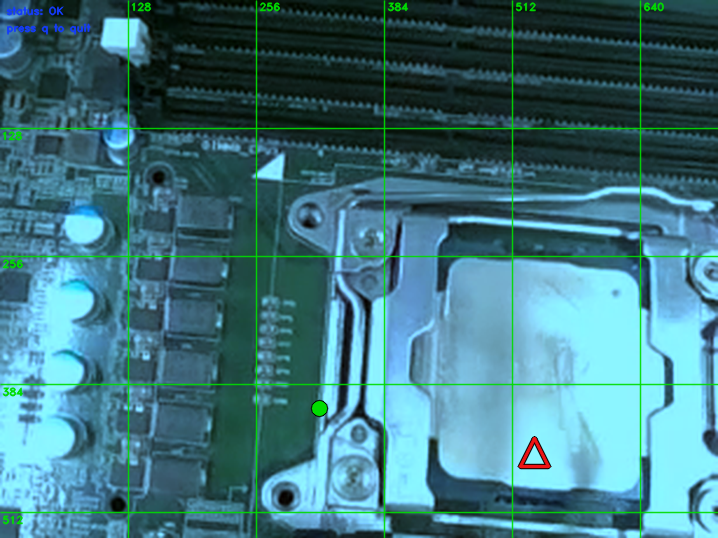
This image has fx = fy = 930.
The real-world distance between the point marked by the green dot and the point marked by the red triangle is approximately 4 cm.
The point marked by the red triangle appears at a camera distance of 18 cm.
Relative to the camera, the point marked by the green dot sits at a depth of 18 cm.
